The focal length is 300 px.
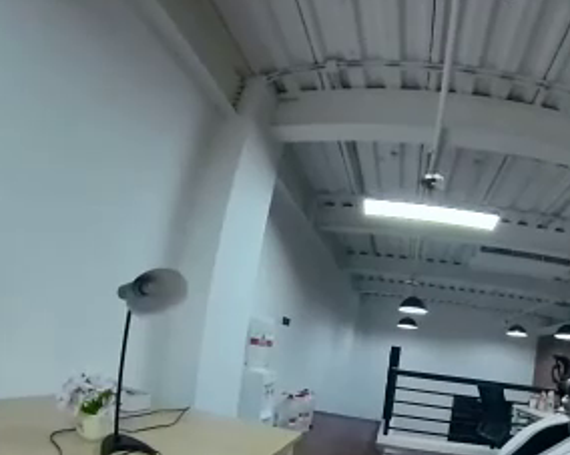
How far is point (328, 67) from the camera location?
2035 millimetres

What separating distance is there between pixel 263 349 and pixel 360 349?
2363 mm

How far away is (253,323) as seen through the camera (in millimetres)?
2244

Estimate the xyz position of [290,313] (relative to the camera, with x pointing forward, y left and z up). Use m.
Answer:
(3.122, -0.037, -0.893)

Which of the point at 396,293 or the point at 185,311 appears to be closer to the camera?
the point at 185,311

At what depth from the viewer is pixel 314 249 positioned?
372.6 cm

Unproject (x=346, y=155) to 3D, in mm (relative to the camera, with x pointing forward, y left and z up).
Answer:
(2852, -540, 676)

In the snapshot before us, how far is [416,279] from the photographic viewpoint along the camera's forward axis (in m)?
4.05

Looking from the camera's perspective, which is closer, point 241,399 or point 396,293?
point 241,399

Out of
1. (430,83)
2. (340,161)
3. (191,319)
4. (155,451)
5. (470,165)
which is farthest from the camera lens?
(340,161)

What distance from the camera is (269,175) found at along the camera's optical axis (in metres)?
2.25

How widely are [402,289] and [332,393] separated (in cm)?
190.4

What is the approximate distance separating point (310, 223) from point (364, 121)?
1652 mm

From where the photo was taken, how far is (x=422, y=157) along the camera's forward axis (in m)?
2.60

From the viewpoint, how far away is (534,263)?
121.07 inches

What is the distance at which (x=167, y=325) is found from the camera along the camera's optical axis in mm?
1629

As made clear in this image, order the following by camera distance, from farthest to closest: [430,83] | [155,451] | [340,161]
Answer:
[340,161], [430,83], [155,451]

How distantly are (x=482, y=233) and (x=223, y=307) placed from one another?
2844 mm

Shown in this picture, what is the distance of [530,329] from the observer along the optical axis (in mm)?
3379

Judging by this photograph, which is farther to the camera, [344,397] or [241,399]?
[344,397]

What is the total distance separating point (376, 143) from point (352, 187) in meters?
0.71

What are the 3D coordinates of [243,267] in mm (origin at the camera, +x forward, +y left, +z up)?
(1934, 261, -244)

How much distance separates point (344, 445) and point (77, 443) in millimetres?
2765
